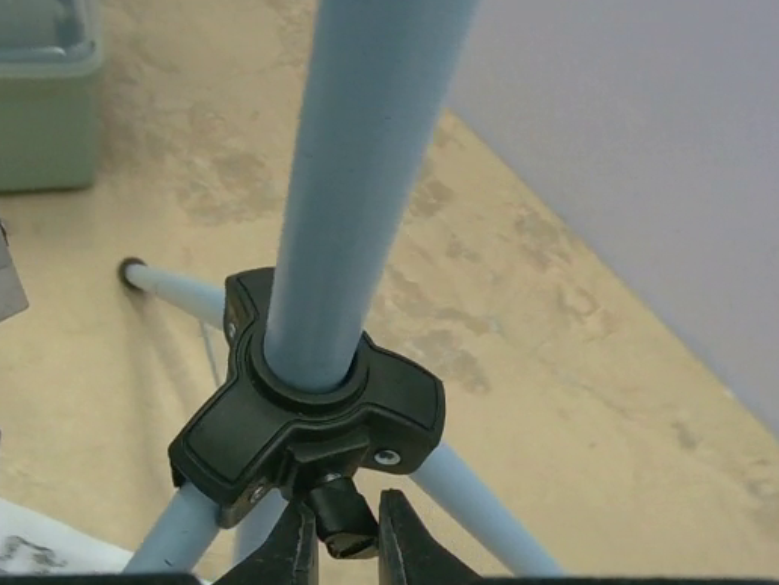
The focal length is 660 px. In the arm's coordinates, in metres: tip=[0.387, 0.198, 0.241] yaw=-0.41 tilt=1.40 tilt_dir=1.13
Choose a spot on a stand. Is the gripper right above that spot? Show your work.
Stand: at (366, 156)
Spot straight below the gripper: (349, 506)
Offset right in the picture: about -0.012 m (measured parallel to the ground, though from here the point appears right of the landing spot)
Offset up in the picture: about 0.015 m
Picture right, in the arm's axes = (cos(yaw), sin(yaw)) = (cos(-0.41), sin(-0.41)) = (0.917, -0.399)
Picture up, in the arm's axes = (-sin(yaw), cos(yaw)) = (0.399, 0.917)
Move = offset right * picture right + offset up * picture up = -0.012 * (0.917, -0.399) + 0.015 * (0.399, 0.917) = (-0.005, 0.019) m
Target = tip + move = (0.387, 0.198) + (-0.005, 0.019) = (0.382, 0.217) m
Distance to move = sqrt((-0.005)^2 + 0.019^2) = 0.01965 m
Lined up (within 0.02 m)? 0.01965 < 0.02, so yes
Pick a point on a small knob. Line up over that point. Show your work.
Small knob: at (351, 534)
Spot straight below the gripper: (349, 506)
Offset right in the picture: about -0.002 m
Offset up in the picture: about -0.012 m
Picture right, in the arm's axes = (cos(yaw), sin(yaw)) = (cos(-0.41), sin(-0.41)) = (0.917, -0.399)
Picture up, in the arm's axes = (-sin(yaw), cos(yaw)) = (0.399, 0.917)
Move = offset right * picture right + offset up * picture up = -0.002 * (0.917, -0.399) + (-0.012) * (0.399, 0.917) = (-0.007, -0.010) m
Target = tip + move = (0.387, 0.198) + (-0.007, -0.010) = (0.380, 0.188) m
Distance to move = sqrt((-0.007)^2 + (-0.010)^2) = 0.012 m
Lined up before moving (within 0.02 m)? 0.012 < 0.02, so yes
